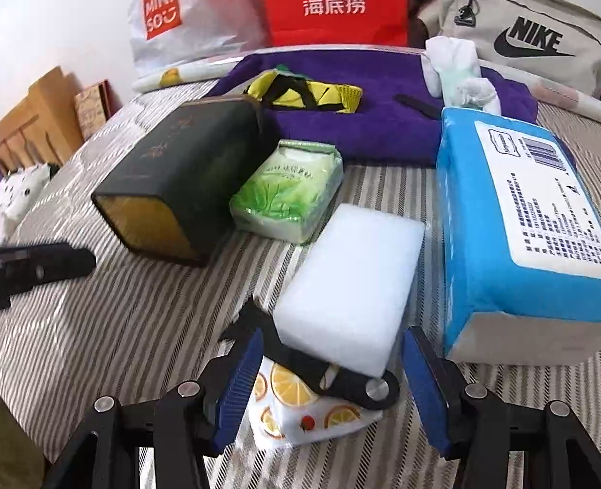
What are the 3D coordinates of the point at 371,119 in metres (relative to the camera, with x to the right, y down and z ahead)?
(0.051, -0.093, 0.206)

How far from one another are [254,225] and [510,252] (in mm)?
148

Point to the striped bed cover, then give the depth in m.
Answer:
[130,323], 0.171 m

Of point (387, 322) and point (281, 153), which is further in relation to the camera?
point (281, 153)

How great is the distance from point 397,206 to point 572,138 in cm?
29.2

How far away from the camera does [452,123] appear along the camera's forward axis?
0.159 meters

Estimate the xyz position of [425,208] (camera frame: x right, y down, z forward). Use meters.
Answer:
(0.087, -0.026, 0.195)

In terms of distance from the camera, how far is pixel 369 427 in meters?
0.118

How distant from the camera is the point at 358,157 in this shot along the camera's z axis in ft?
0.742

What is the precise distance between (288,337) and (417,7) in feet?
1.714

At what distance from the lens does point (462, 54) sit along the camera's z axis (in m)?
0.235

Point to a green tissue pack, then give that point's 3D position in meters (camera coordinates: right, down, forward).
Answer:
(288, 185), at (-0.008, -0.039, 0.194)

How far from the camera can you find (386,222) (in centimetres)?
14.8

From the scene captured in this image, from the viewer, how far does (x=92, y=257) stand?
144 millimetres

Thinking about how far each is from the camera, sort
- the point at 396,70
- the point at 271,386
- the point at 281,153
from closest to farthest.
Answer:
the point at 271,386, the point at 281,153, the point at 396,70

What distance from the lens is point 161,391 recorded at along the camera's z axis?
0.463ft

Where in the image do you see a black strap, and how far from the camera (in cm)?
(326, 376), 13.1 cm

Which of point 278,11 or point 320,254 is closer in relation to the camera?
point 320,254

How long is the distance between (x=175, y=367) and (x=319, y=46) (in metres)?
0.419

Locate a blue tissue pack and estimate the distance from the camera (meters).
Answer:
[522,234], 0.098 meters

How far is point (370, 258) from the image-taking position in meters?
0.134

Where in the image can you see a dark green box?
(180, 185)

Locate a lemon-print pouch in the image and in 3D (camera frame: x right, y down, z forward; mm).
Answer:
[296, 411], at (-3, 78, 126)
